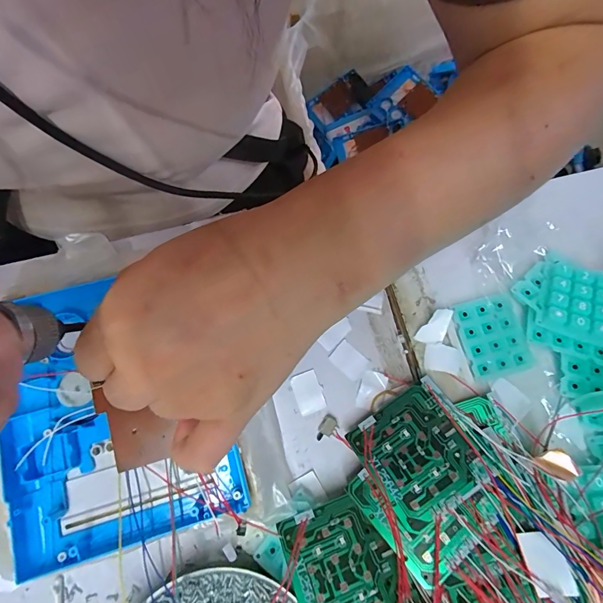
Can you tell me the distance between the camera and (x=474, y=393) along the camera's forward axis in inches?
10.59

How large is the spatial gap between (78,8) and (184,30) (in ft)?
0.14

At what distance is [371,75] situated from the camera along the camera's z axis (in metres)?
0.96

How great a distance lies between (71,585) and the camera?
0.792 feet

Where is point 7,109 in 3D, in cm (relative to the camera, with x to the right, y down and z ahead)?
(-14.1, -9.2, 17.7)

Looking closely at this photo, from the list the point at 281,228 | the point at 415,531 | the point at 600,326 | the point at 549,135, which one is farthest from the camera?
the point at 600,326

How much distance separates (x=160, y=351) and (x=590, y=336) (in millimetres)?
280

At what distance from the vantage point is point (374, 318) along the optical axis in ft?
0.97

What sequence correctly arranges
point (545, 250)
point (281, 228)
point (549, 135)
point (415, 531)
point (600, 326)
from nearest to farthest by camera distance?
point (281, 228)
point (549, 135)
point (415, 531)
point (600, 326)
point (545, 250)

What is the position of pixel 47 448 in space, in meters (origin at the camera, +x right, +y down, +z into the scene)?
(-0.156, 0.091, 0.227)

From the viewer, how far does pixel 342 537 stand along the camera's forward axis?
23.1 centimetres

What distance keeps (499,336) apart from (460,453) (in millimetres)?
96

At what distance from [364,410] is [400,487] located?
0.06 m

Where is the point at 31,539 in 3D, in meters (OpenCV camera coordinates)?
(-0.156, 0.138, 0.213)

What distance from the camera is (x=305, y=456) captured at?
0.880 feet

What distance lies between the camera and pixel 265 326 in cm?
14.5

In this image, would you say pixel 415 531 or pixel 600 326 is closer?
pixel 415 531

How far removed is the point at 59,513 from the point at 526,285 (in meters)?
0.35

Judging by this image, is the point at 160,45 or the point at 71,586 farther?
the point at 71,586

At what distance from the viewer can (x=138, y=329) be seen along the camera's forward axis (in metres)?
0.14

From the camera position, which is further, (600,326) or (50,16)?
(600,326)

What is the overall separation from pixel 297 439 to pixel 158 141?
0.721 ft

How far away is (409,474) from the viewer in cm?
23.9
